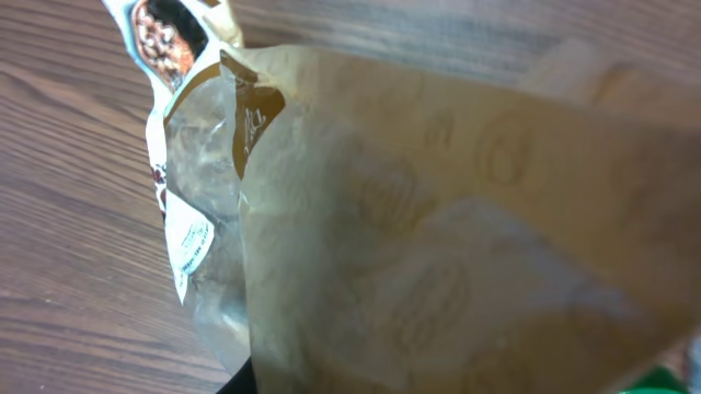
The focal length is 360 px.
Operator: How far away from the viewer does the surface at (596, 122) sit?
Robot: About 19.9 cm.
Operator: Say the depth of the surface at (148, 368).
Robot: About 27.2 cm.
Operator: how far the surface at (481, 19) from the surface at (19, 276)
Robot: About 35.9 cm.
Operator: How far is it from the surface at (492, 188) over to the surface at (311, 51)?
Robot: About 13.0 cm.
Operator: Estimate the camera's range to the surface at (311, 51).
Robot: About 20.1 cm.
Operator: Which is nearest the camera out of the surface at (19, 276) and the surface at (492, 188)?
Robot: The surface at (492, 188).
